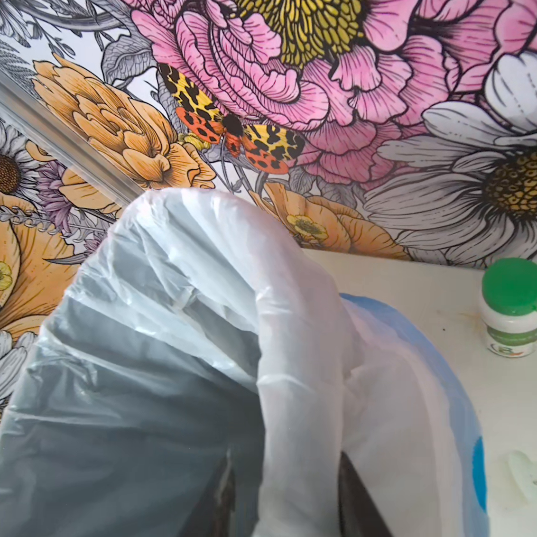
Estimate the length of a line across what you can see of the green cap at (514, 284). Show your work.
Physical size ≈ 4.1 cm
Edges: (514, 258), (514, 315)
Apparent size = 315 − 258 = 57 px
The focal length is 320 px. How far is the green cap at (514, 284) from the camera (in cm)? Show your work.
Distance from the camera = focal length × physical size / apparent size = 320 × 4.1 / 57 = 23.0 cm
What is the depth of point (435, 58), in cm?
19.9
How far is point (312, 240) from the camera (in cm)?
48.5
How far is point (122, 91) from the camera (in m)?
0.361
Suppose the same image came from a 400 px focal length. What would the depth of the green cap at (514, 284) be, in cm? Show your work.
Distance from the camera = focal length × physical size / apparent size = 400 × 4.1 / 57 = 28.8 cm
